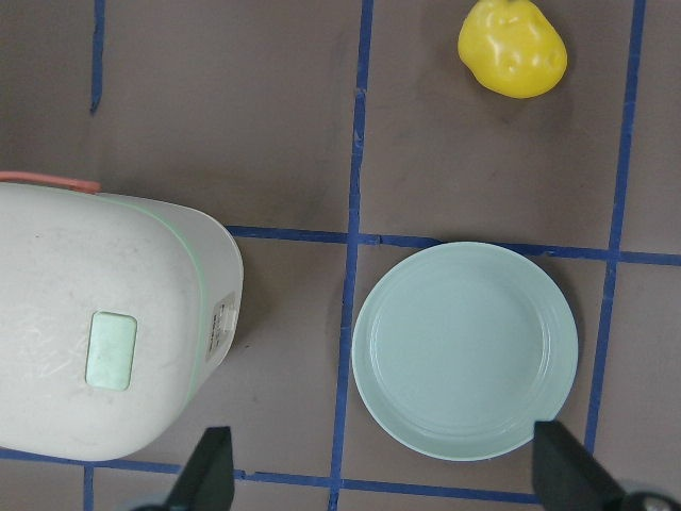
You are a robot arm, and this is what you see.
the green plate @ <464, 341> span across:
20cm
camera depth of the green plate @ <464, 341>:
46cm
